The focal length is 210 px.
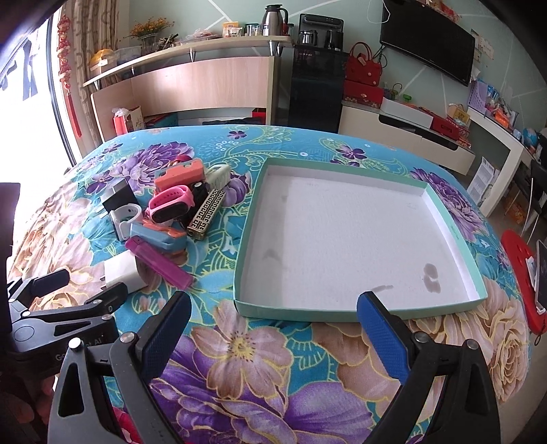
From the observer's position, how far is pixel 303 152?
1.238ft

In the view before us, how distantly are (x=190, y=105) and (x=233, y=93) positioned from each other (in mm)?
360

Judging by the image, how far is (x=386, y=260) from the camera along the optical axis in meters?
0.21

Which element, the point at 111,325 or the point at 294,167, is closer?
the point at 111,325

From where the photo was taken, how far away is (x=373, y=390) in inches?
4.89

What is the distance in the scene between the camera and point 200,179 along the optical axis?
0.856ft

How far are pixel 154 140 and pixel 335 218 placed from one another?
0.47 metres

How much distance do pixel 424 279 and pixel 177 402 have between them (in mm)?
281

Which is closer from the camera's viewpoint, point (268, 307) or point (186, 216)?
point (268, 307)

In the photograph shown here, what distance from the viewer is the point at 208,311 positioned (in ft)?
0.57

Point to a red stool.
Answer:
[519, 273]

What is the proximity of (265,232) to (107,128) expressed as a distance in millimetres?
1600

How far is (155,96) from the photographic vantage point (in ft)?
3.97

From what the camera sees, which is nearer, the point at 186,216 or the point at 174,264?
the point at 174,264

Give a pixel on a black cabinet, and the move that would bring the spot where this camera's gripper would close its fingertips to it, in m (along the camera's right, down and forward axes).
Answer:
(315, 95), offset (0.259, -0.888, 0.929)

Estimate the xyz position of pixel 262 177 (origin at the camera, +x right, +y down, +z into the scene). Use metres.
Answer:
(-0.015, -0.079, 0.283)

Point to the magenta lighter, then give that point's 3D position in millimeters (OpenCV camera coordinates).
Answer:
(158, 261), at (-111, 26, 183)

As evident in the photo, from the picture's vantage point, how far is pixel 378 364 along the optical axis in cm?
14.1

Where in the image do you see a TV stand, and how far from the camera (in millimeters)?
(410, 136), 1131 millimeters

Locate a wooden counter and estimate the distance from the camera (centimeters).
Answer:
(204,89), 120.0 centimeters

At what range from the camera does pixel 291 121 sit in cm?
120.9

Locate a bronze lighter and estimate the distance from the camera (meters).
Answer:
[207,213], 0.241 meters

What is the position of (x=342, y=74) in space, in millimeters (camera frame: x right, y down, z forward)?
(408, -939, 914)
